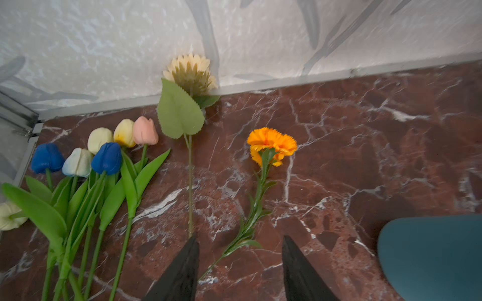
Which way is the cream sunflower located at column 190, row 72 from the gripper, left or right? Left
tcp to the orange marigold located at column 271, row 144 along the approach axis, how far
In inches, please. Roughly 6.1 inches
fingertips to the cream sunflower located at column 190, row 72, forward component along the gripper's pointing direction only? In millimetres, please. Roughly 264 millimetres
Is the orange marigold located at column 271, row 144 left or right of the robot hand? Right
